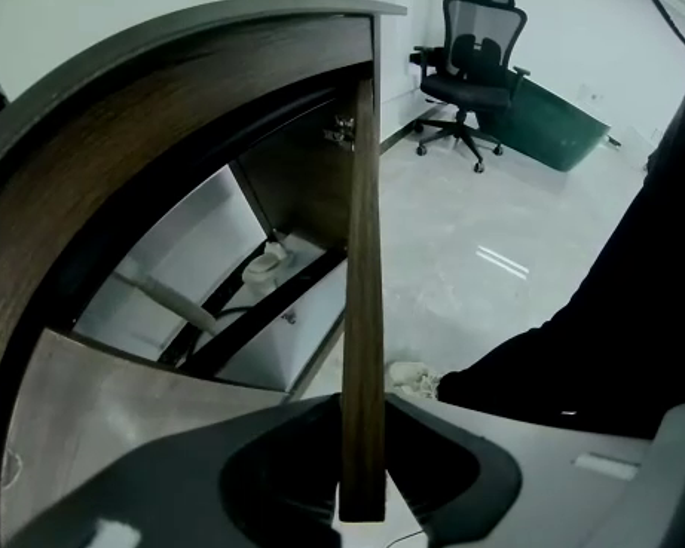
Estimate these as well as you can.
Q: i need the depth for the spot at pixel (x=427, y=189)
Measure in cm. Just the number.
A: 101.0
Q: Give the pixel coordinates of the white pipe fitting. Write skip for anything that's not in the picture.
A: (x=263, y=266)
